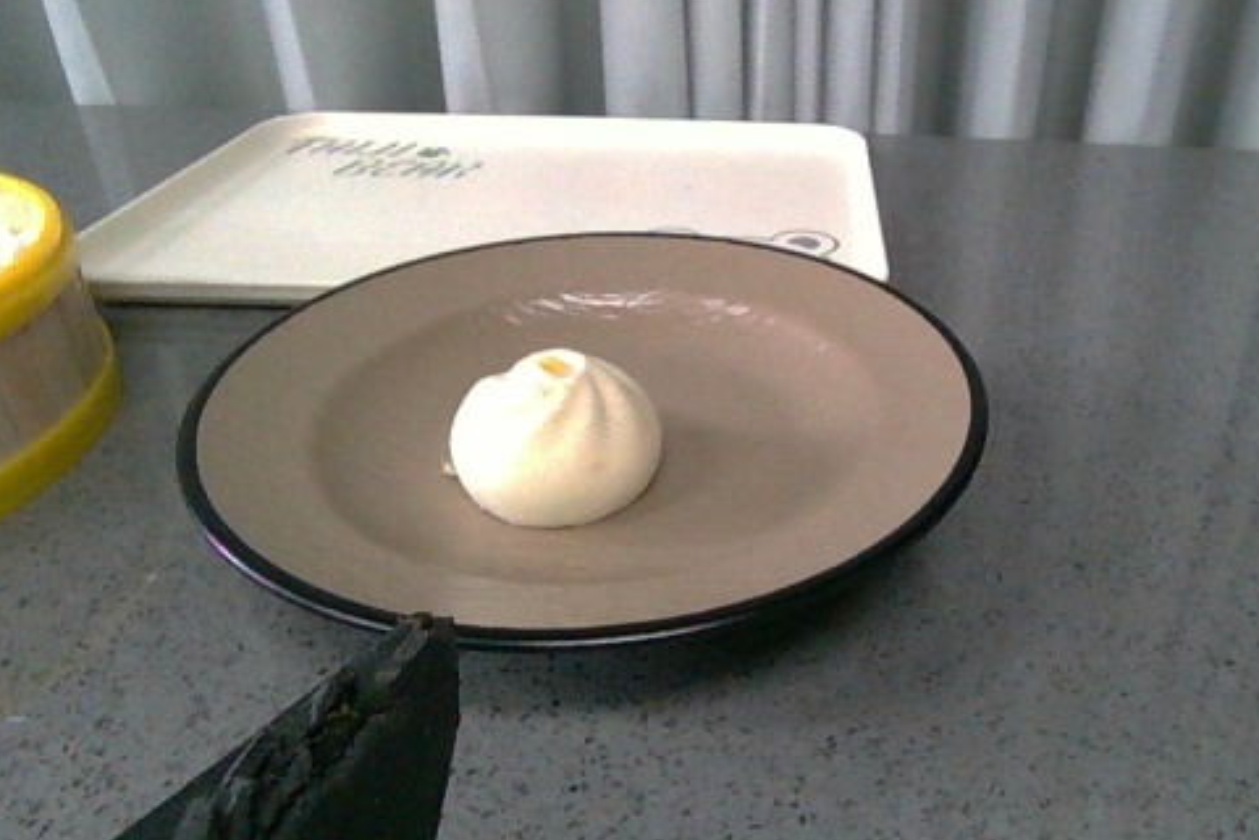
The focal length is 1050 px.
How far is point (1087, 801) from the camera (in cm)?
24.0
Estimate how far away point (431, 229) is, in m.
0.549
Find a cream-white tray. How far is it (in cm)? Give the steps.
Location: (321, 200)
Endpoints: (109, 216), (871, 183)
Apparent size = √((871 - 109)² + (216 - 183)²) = 763 px
True size ≈ 40.0 cm
Depth = focal length × true size / apparent size = 1050 × 40.0 / 763 = 55.0 cm
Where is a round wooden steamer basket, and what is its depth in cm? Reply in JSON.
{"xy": [24, 353], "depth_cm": 32.8}
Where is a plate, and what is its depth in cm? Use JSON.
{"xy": [822, 410], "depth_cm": 33.6}
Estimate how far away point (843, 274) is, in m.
0.377
